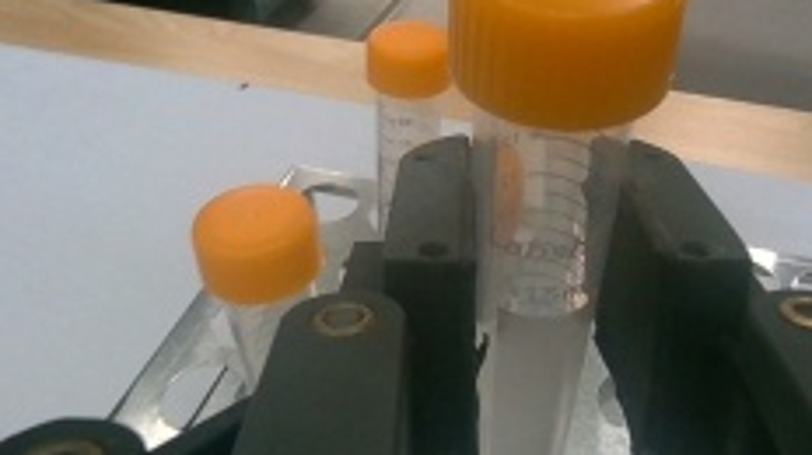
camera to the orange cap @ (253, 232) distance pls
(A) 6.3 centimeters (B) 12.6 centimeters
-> (B) 12.6 centimeters
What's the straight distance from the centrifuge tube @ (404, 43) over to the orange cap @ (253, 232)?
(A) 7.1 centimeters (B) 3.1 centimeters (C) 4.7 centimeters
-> (A) 7.1 centimeters
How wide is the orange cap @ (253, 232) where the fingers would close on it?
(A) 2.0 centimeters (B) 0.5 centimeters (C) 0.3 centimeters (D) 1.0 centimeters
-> (A) 2.0 centimeters
